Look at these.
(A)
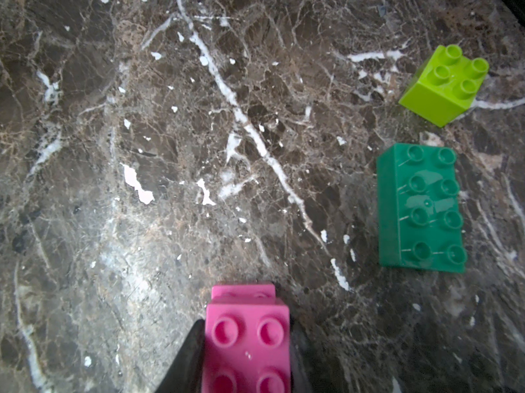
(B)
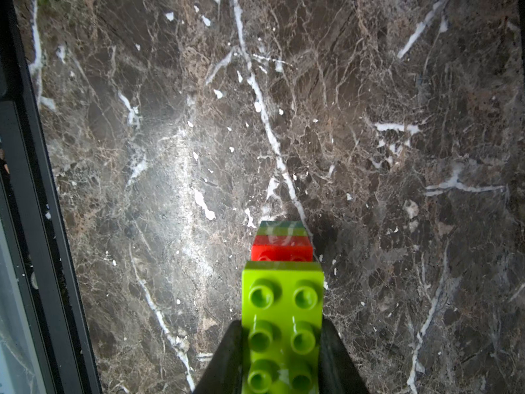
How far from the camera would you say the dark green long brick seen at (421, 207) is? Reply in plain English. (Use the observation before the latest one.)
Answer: The camera sees the dark green long brick seen at (421, 207) at a depth of 120mm.
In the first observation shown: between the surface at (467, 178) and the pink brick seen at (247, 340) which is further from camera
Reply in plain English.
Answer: Looking at the surface at (467, 178) and the pink brick seen at (247, 340), the one further back is the surface at (467, 178).
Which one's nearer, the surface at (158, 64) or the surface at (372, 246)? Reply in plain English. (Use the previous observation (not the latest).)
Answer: The nearer to the camera, of the surface at (158, 64) and the surface at (372, 246), is the surface at (372, 246).
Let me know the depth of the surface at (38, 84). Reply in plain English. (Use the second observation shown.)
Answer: The estimated depth of the surface at (38, 84) from the camera is 204mm.
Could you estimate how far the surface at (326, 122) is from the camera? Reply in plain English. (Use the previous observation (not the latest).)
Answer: The distance between the lens and the surface at (326, 122) is 154mm.
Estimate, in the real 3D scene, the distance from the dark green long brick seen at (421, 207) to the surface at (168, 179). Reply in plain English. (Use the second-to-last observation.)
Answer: As the crow flies, the dark green long brick seen at (421, 207) to the surface at (168, 179) is 143mm.
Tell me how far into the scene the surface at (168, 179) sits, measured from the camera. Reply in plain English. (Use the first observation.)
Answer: The surface at (168, 179) lies at roughly 138mm from the camera.
